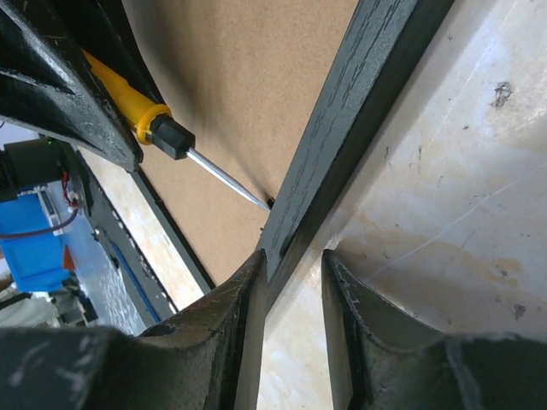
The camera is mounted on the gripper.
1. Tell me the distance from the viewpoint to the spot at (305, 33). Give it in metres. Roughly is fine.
Roughly 0.11 metres
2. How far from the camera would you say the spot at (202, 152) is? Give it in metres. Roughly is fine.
Roughly 0.19 metres
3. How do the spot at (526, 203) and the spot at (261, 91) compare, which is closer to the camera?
The spot at (526, 203)
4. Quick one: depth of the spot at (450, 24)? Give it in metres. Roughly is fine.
Roughly 0.08 metres
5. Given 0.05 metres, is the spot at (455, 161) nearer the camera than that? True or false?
False
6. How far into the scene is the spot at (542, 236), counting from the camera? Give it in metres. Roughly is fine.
Roughly 0.08 metres
